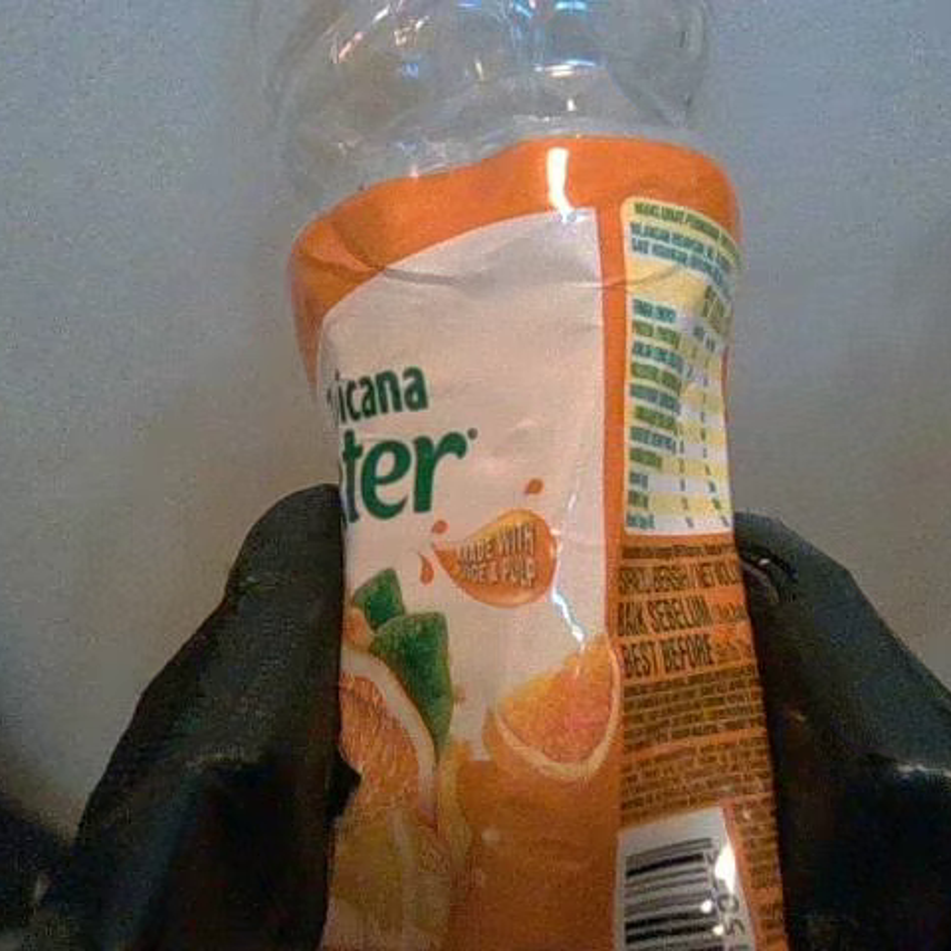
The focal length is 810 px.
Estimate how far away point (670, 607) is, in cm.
7.1
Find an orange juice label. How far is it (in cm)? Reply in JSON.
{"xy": [518, 316], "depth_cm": 7.3}
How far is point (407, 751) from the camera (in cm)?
6.9
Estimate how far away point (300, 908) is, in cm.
6.6
